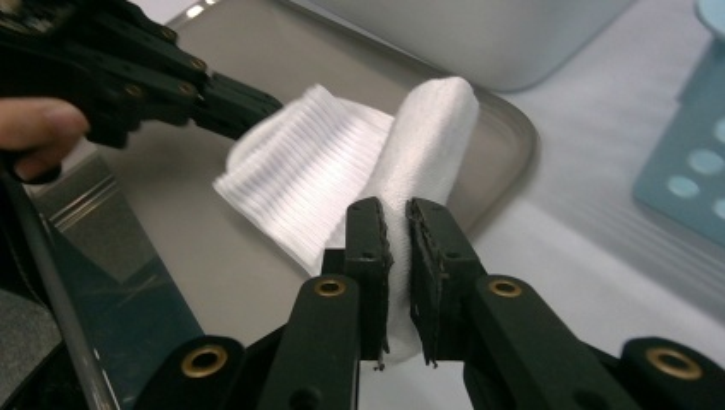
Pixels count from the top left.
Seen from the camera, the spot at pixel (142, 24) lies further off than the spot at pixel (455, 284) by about 4.3 inches.
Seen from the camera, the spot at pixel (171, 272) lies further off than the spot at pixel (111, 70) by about 1.4 inches.
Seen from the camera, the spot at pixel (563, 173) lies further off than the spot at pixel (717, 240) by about 1.3 inches.
